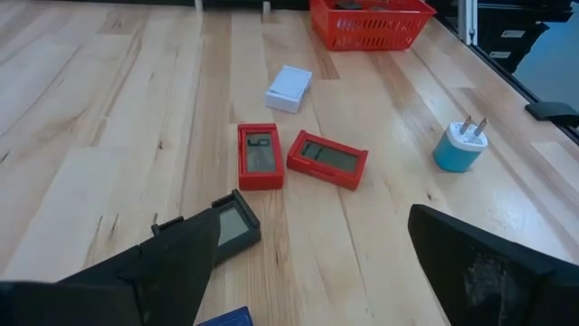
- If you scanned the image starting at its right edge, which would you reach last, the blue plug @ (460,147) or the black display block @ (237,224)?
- The black display block.
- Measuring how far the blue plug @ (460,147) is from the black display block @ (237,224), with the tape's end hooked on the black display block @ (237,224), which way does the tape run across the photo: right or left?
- Right.
